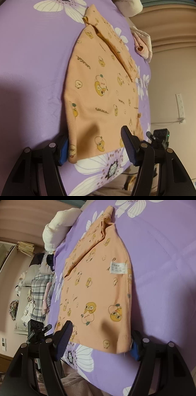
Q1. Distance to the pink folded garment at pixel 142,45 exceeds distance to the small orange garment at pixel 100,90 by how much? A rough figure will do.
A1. approx. 14 inches

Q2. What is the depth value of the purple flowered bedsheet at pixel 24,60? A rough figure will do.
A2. approx. 3 inches

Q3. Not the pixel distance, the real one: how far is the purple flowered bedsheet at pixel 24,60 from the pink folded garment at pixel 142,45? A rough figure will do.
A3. approx. 27 inches

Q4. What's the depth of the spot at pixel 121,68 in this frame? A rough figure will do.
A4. approx. 12 inches

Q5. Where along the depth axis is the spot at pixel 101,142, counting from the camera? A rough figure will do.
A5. approx. 5 inches

